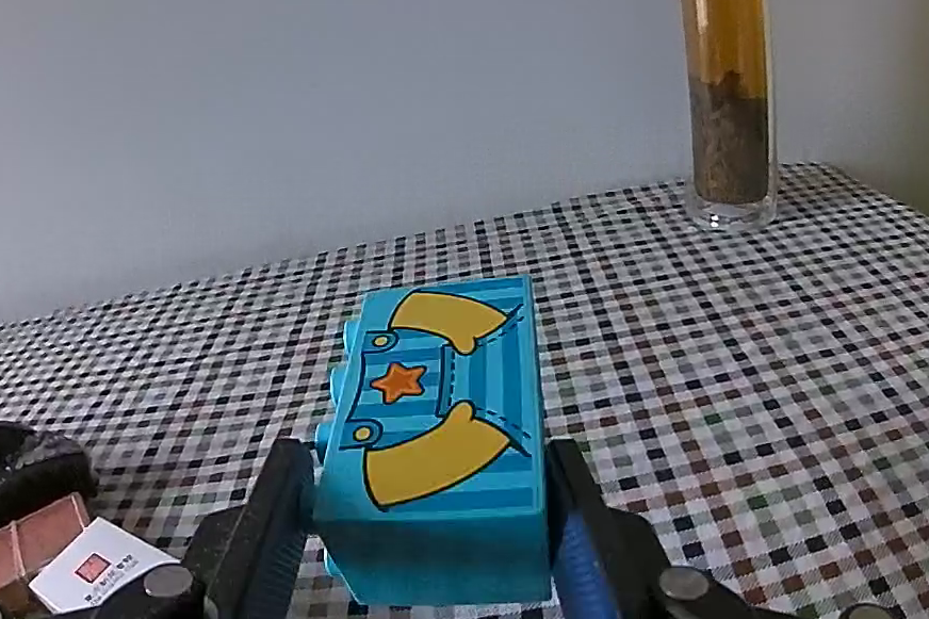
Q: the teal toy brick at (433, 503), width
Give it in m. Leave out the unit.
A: 0.038
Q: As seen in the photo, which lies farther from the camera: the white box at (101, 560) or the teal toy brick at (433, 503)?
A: white box
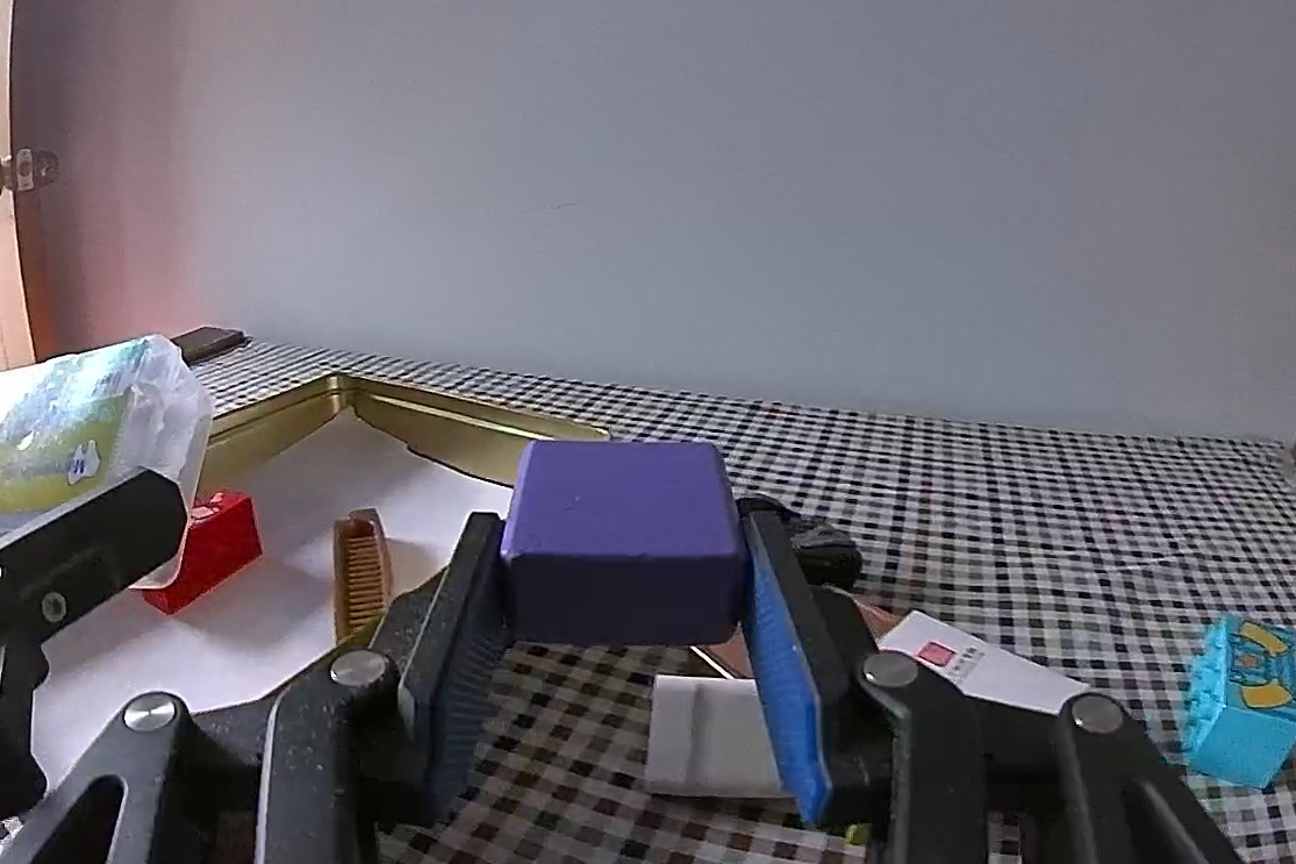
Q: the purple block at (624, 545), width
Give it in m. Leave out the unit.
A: 0.037
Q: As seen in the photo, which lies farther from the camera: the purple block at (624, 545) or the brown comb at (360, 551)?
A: brown comb
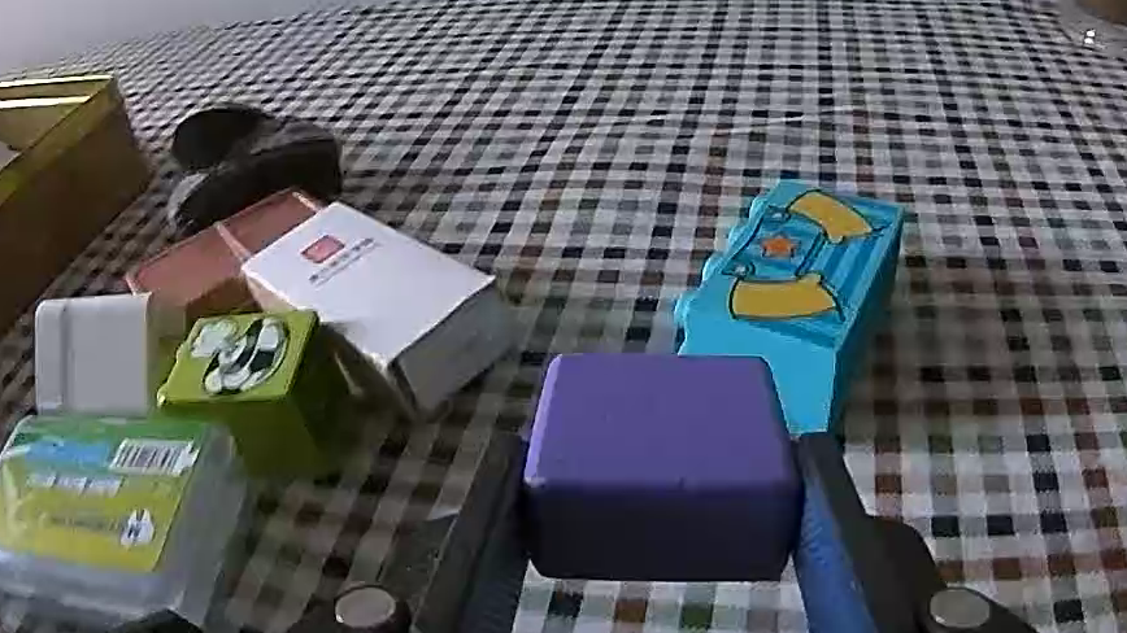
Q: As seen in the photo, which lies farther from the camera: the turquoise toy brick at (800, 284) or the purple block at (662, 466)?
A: turquoise toy brick
